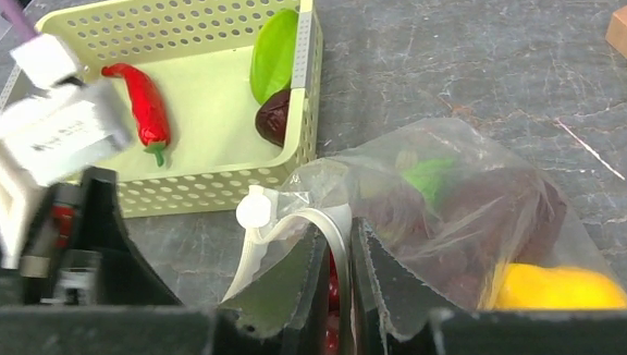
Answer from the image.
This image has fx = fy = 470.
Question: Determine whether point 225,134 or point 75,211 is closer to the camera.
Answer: Point 75,211 is closer to the camera.

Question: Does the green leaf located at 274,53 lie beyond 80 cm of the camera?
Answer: no

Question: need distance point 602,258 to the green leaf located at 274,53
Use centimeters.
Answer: My estimate is 30.7 cm.

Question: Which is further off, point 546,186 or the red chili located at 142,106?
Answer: The red chili located at 142,106 is deeper.

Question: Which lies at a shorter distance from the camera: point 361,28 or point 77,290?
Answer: Point 77,290 is the nearer one.

